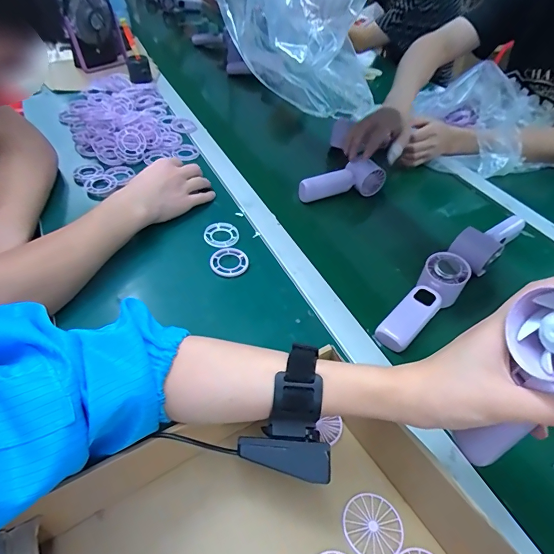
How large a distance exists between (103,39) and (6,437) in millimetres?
1125

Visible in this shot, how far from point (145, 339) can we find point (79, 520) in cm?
16.5

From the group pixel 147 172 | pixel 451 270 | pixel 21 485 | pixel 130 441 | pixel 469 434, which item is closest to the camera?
pixel 21 485

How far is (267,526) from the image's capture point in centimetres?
31.5

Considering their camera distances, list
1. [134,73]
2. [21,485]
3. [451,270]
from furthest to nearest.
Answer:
[134,73]
[451,270]
[21,485]

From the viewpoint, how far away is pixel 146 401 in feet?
0.824

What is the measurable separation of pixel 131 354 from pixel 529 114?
97.9 centimetres

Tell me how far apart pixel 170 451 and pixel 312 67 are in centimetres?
35.0

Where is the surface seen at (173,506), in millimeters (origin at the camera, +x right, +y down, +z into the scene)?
(-90, 200, 317)

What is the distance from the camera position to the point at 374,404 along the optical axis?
26.7 centimetres

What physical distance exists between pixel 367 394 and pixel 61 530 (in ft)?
0.869

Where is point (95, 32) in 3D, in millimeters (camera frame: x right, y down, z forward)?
(-463, -621, 983)

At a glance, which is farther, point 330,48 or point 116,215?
point 116,215

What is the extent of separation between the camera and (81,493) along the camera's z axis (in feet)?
0.998

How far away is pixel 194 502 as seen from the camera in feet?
1.054

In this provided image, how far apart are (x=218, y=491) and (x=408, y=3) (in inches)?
55.91

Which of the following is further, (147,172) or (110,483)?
(147,172)

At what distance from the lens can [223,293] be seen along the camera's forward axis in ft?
1.661

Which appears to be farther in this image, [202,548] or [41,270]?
[41,270]

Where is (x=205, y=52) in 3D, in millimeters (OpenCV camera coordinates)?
(-241, -748, 1299)

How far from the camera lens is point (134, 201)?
52.6 centimetres

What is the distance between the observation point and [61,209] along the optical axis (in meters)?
0.601

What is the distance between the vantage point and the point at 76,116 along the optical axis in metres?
0.790
